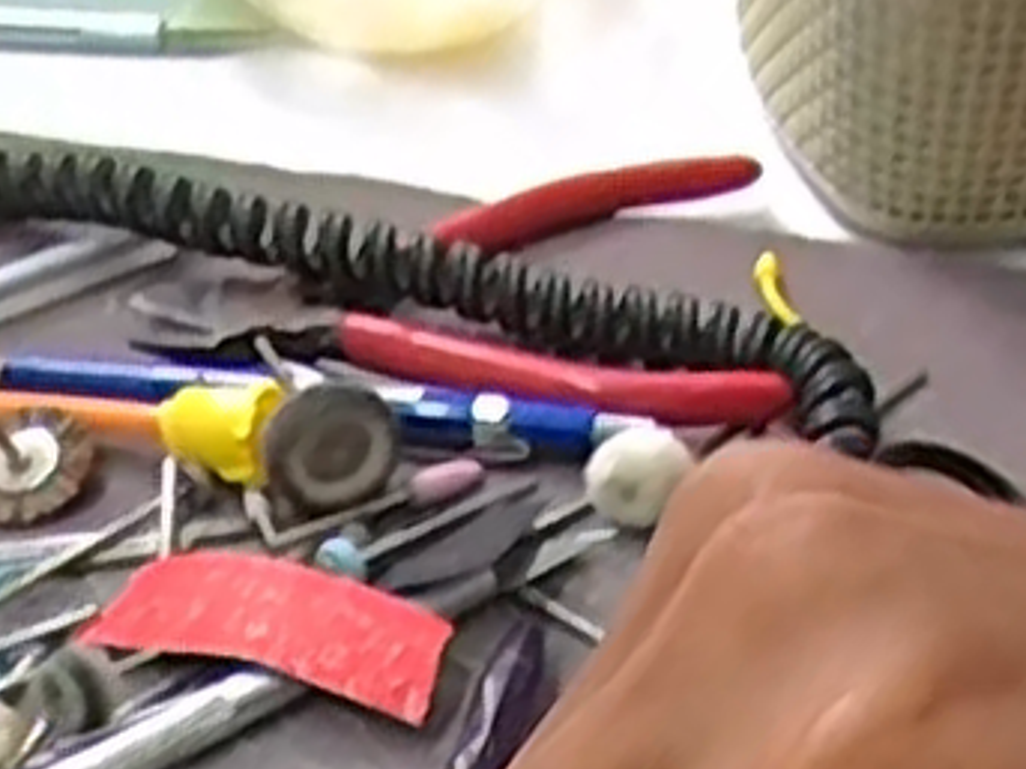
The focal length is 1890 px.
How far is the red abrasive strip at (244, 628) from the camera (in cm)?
30.5
